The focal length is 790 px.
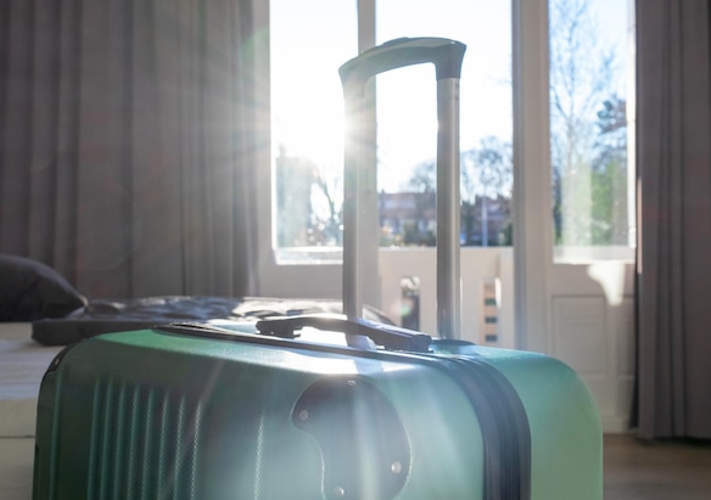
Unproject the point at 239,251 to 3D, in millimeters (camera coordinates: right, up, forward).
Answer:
(-471, -5, 3207)

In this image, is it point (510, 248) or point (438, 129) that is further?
point (510, 248)

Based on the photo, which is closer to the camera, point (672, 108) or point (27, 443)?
point (27, 443)

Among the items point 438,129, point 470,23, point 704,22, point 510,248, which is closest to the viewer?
point 438,129

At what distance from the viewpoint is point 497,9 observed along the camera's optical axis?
3.63 metres

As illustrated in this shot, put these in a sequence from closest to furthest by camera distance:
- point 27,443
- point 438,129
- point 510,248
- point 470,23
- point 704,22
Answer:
point 438,129 → point 27,443 → point 704,22 → point 470,23 → point 510,248

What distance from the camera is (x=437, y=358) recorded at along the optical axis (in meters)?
0.73

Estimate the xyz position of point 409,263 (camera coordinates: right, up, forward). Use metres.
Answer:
(0.29, -0.07, 4.22)

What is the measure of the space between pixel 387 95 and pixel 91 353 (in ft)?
8.81

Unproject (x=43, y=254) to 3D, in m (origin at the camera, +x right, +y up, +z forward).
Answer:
(-1.27, -0.02, 3.22)

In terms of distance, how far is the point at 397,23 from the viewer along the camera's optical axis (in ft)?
11.5

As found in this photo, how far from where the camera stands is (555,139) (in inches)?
135

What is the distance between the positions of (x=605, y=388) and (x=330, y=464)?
2.92 metres

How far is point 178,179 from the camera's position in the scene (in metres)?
3.23

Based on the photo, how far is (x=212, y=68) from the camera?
324 centimetres

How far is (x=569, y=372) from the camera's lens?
2.60ft

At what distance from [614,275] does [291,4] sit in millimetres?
1830

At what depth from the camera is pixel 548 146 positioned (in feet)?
11.1

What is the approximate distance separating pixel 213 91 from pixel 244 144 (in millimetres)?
251

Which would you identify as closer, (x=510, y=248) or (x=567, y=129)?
(x=567, y=129)

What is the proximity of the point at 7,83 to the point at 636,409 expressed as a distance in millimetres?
2871

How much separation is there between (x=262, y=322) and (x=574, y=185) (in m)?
2.75

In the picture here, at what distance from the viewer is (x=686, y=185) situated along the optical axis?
3.08 m
